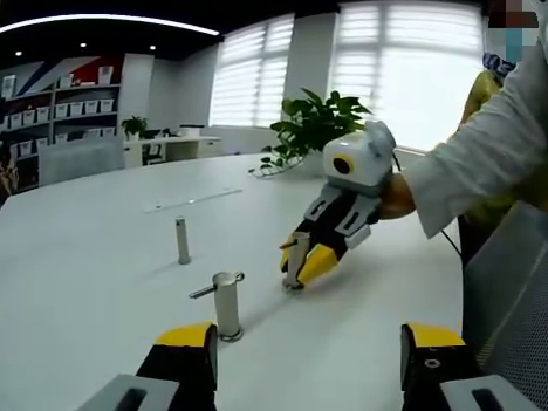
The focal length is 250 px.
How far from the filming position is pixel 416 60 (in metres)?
1.90

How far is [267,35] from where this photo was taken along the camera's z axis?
3109 millimetres

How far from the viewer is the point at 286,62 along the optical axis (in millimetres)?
2985

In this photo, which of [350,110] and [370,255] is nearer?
[370,255]

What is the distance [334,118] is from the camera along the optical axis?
868 millimetres

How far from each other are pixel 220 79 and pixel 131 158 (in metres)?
2.30

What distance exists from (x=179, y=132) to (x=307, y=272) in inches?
151.61

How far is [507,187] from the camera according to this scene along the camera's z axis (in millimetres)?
225

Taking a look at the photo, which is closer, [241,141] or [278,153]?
[278,153]

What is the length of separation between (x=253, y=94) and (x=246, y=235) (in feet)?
11.53

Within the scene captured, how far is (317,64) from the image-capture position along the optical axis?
102.38 inches

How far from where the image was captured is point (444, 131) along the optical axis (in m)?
1.89

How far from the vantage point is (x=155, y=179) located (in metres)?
0.78

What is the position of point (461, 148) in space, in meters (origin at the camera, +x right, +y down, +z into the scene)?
(0.246, -0.082, 0.254)

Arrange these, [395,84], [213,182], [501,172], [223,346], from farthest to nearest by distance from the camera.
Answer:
[395,84] > [213,182] > [501,172] > [223,346]

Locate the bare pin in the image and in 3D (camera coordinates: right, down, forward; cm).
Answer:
[184,240], at (-11.8, 4.4, 30.8)

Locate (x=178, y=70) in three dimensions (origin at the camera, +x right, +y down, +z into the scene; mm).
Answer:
(-2222, -3009, 4688)

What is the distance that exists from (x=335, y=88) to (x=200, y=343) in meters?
2.94

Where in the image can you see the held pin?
(290, 275)
